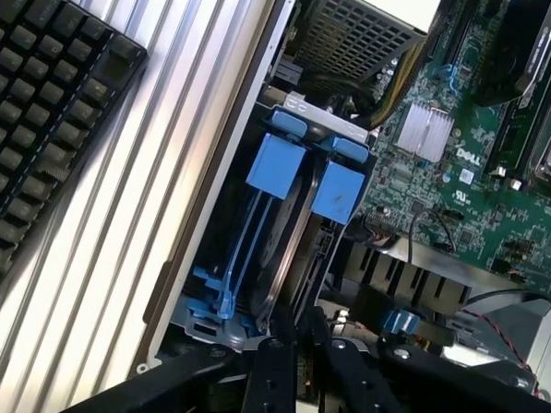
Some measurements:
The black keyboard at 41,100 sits twenty-seven centimetres from the camera.
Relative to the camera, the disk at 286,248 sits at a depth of eighteen centimetres.
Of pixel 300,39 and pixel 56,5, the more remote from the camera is pixel 56,5.
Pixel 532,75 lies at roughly twenty-seven centimetres from the camera.
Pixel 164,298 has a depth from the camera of sixteen centimetres.
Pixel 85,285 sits thirty-two centimetres from the camera.
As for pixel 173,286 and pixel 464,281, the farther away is pixel 464,281.
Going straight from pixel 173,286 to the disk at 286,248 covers six centimetres.
